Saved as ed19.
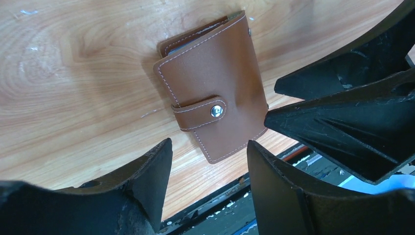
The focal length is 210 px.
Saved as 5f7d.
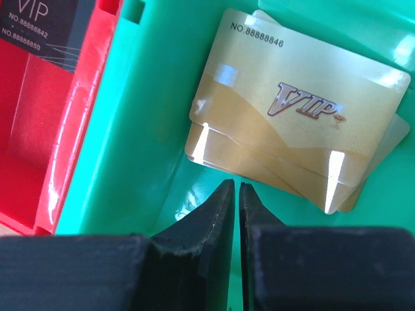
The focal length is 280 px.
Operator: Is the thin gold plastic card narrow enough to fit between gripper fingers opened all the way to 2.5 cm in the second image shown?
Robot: No
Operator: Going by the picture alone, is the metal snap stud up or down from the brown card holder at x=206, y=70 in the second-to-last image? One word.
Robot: down
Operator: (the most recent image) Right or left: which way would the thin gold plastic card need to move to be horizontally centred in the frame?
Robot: left
